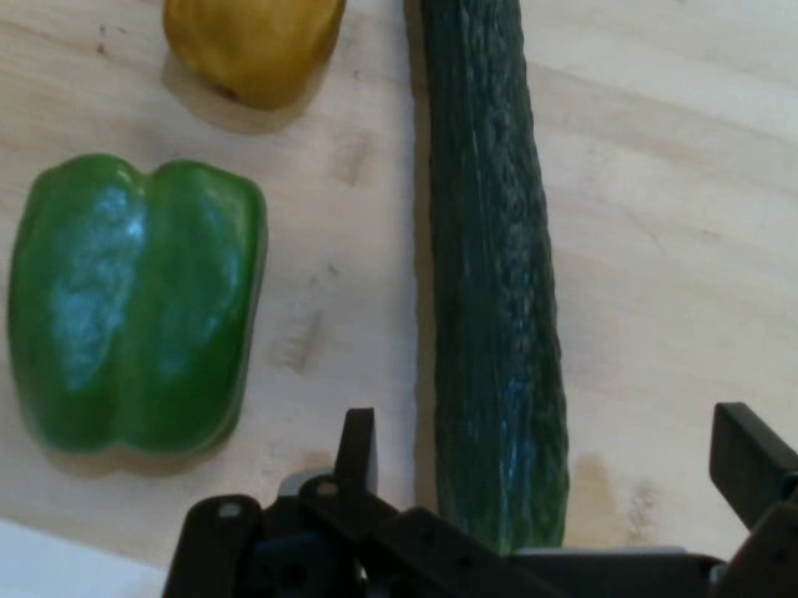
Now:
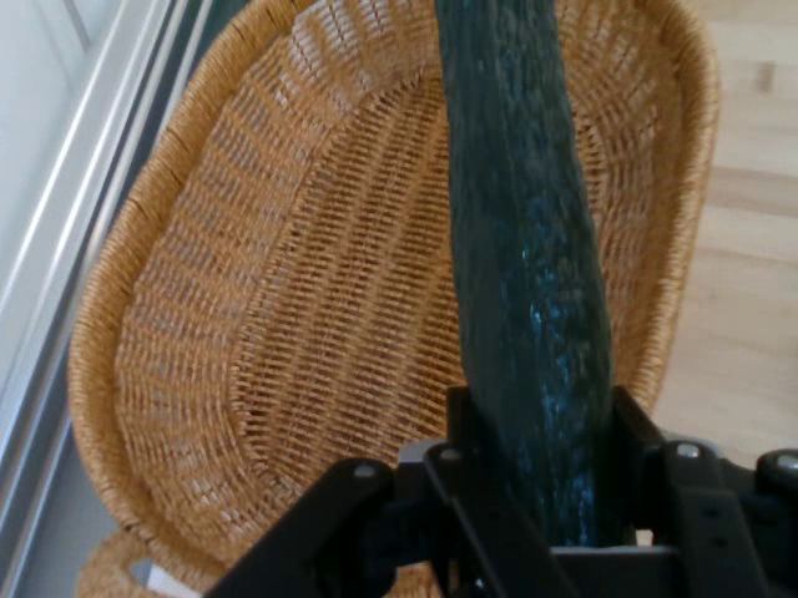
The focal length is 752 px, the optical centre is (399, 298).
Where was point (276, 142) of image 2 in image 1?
out of view
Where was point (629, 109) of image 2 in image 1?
out of view
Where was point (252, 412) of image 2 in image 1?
out of view
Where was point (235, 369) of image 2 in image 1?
out of view
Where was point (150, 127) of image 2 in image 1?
out of view
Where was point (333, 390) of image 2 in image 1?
out of view
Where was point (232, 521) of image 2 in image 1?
out of view
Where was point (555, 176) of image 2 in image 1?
moved
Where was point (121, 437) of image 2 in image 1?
out of view
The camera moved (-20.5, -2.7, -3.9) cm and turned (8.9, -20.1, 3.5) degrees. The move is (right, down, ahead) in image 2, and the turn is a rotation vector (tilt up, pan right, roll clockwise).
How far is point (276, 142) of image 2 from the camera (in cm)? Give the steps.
Match in image 1: out of view, so can't triangulate
Estimated depth: about 45.5 cm
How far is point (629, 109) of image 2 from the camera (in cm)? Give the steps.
Match in image 1: out of view, so can't triangulate
Estimated depth: about 39.9 cm
